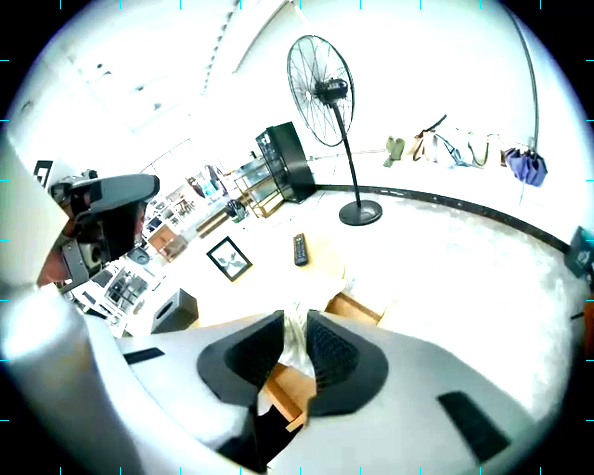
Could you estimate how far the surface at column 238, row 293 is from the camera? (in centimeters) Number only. 47
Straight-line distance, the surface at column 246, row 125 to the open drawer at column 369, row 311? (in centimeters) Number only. 331
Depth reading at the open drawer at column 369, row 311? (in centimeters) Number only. 32
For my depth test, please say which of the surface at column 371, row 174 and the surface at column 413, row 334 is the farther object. surface at column 371, row 174
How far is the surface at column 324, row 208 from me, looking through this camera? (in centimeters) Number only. 164
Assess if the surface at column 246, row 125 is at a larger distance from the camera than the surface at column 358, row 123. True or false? True.
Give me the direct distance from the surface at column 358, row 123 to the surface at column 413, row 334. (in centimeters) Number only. 186
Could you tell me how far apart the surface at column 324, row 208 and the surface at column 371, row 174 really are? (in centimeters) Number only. 66
